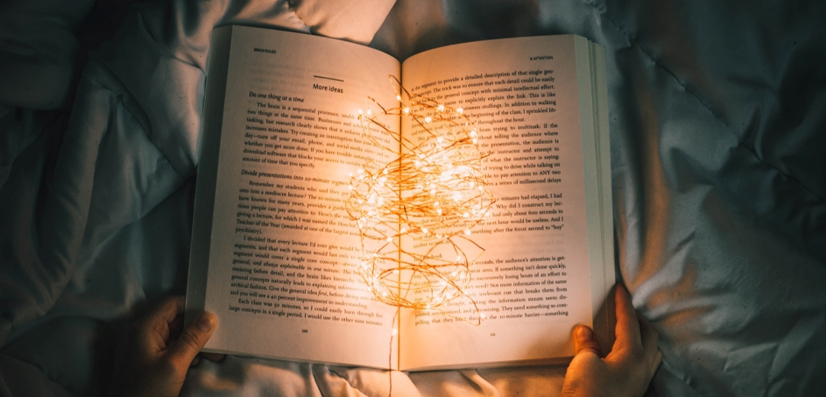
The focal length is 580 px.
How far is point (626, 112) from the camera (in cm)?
41.2
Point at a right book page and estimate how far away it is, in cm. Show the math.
Position in the image: (530, 201)
Endpoints: (515, 363), (533, 38)
Span in the image = sqrt((533 - 515)**2 + (363 - 38)**2) = 325 px
True span ~ 21.9 cm
Depth = focal length * true span / span in the image = 580 * 21.9 / 325 = 39.1 cm
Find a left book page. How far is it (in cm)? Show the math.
Position in the image: (286, 198)
Endpoints: (284, 31), (294, 359)
Span in the image = sqrt((294 - 284)**2 + (359 - 31)**2) = 328 px
True span ~ 21.9 cm
Depth = focal length * true span / span in the image = 580 * 21.9 / 328 = 38.7 cm
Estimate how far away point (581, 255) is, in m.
0.39
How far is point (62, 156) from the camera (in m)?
0.37
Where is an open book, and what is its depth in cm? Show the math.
Position in the image: (316, 241)
Endpoints: (197, 198), (609, 201)
Span in the image = sqrt((609 - 197)**2 + (201 - 198)**2) = 412 px
True span ~ 27.7 cm
Depth = focal length * true span / span in the image = 580 * 27.7 / 412 = 39.0 cm
